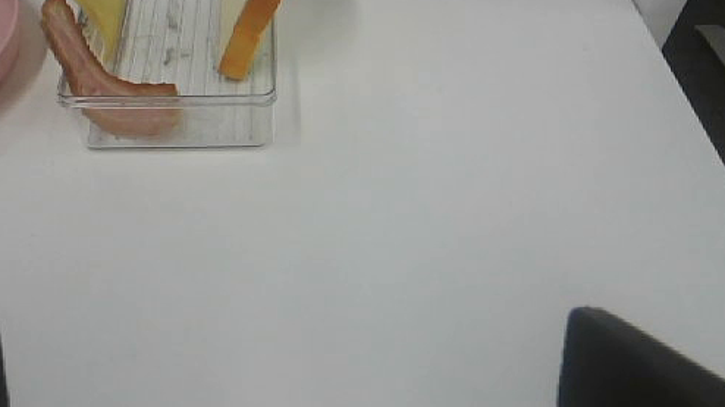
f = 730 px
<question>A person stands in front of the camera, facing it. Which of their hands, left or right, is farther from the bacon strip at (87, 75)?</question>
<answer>Left</answer>
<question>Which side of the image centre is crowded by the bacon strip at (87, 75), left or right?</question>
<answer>Left</answer>
